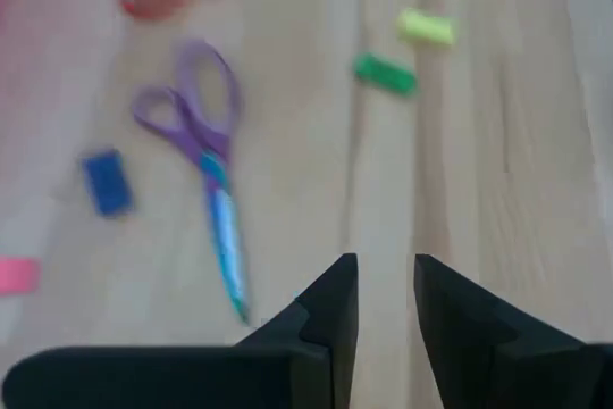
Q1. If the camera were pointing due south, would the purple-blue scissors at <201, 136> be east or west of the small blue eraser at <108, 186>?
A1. west

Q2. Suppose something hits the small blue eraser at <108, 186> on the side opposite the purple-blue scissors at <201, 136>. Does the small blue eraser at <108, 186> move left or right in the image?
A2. right

